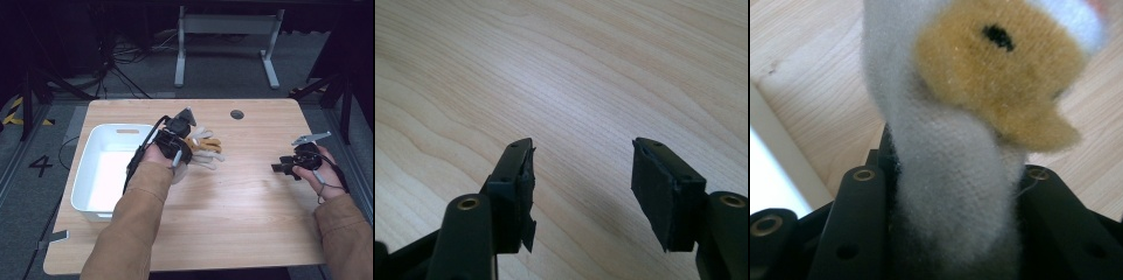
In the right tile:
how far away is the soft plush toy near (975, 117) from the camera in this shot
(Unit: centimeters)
6.5
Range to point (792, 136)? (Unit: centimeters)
21.7
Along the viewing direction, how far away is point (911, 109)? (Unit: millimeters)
66
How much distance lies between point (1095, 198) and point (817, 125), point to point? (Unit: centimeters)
28.6
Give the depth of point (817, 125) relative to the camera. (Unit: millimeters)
221
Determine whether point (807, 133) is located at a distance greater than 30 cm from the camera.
no
